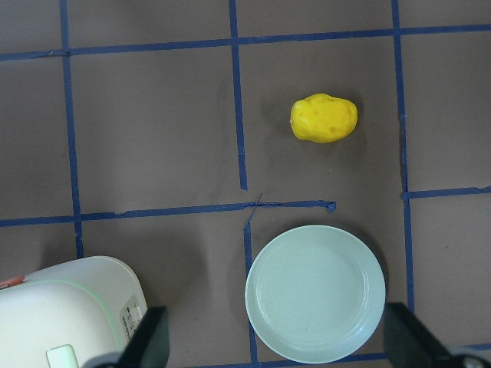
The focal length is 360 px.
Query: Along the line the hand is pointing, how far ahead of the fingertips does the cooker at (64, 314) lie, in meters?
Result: approx. 0.176 meters
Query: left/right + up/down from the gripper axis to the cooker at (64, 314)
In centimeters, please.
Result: left 19.0 centimeters / down 9.0 centimeters
